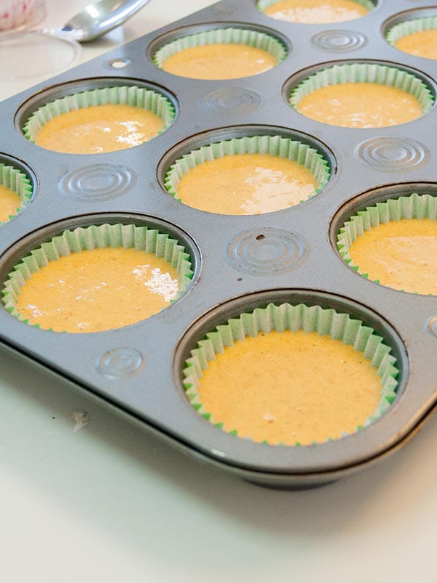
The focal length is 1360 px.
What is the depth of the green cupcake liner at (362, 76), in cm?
64.9
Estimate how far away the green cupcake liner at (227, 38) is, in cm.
68.7
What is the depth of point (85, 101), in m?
0.632
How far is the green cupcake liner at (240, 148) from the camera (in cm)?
59.4
